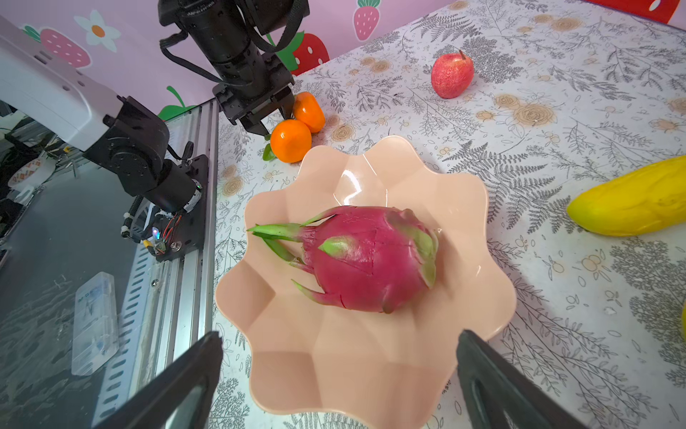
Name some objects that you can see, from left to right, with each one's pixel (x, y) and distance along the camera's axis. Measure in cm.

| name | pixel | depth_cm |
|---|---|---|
| clear plastic box | [95, 340] | 28.7 |
| pink dragon fruit | [374, 259] | 17.7 |
| pink scalloped bowl | [379, 370] | 18.6 |
| red apple | [451, 74] | 34.0 |

